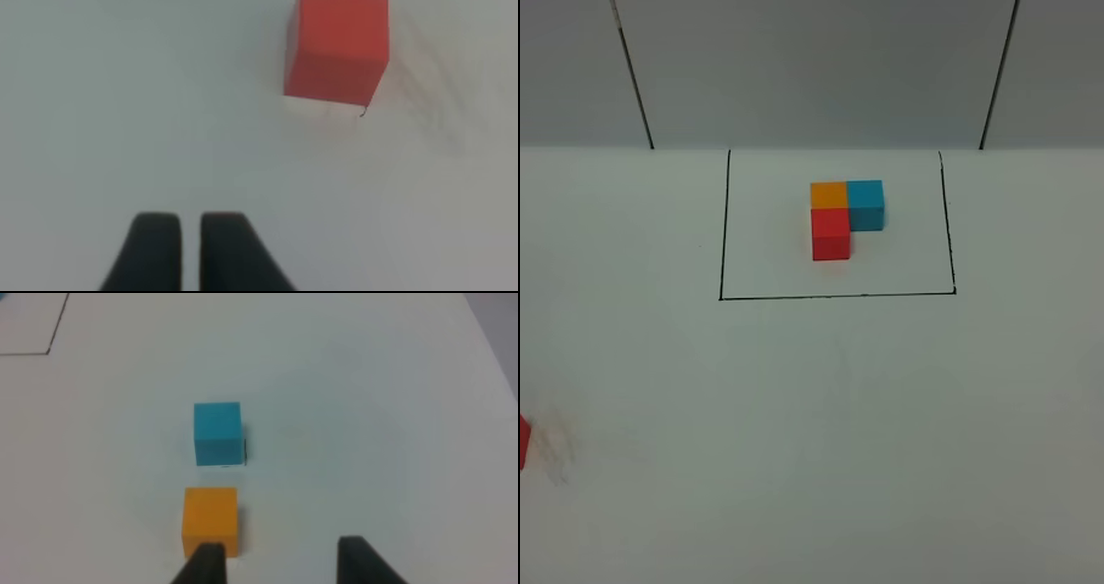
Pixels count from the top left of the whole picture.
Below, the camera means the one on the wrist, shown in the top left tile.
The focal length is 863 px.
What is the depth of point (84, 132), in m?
0.37
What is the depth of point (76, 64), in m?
0.39
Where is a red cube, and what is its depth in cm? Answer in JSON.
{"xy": [337, 43], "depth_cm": 36.3}
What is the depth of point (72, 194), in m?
0.35
